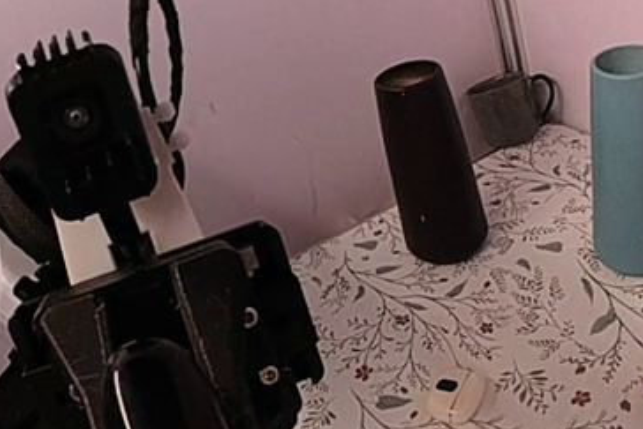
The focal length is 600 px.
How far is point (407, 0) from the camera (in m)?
0.78
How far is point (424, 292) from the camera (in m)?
0.63
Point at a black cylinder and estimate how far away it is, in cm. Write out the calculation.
Position in the image: (426, 150)
Endpoints: (391, 172), (466, 153)
Apparent size = √((466 - 391)² + (172 - 153)²) = 77 px
Physical size ≈ 8.1 cm
Depth = focal length · physical size / apparent size = 600 · 8.1 / 77 = 63.1 cm
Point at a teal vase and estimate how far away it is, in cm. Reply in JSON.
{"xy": [638, 177], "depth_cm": 47.3}
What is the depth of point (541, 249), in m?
0.62
